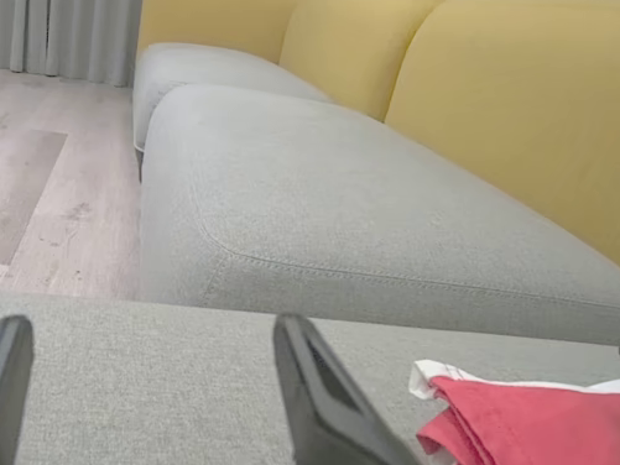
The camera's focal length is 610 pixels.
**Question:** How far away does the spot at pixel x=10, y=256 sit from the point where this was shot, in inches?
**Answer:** 45.5 in

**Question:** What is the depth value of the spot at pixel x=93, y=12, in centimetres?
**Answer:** 324.9 cm

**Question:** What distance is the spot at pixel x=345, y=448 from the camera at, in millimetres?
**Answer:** 81 mm

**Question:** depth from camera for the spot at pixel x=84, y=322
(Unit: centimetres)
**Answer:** 33.8 cm

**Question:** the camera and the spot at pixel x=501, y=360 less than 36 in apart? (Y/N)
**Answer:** Y

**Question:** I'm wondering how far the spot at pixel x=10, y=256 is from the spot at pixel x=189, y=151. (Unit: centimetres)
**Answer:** 50.8 cm

